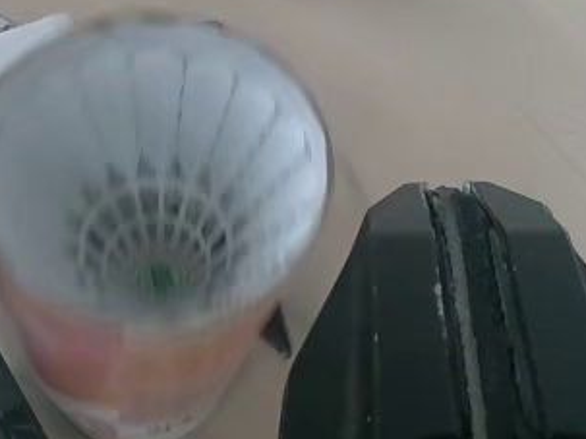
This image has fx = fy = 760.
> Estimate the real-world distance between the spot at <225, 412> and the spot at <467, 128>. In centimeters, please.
19.0 cm
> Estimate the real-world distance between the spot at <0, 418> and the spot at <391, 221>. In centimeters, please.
17.3 cm
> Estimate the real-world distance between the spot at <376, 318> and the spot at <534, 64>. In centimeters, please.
38.4 cm
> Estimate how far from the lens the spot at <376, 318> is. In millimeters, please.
67 mm
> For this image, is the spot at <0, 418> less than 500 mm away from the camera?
Yep
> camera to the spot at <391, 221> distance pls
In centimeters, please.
7.9 cm
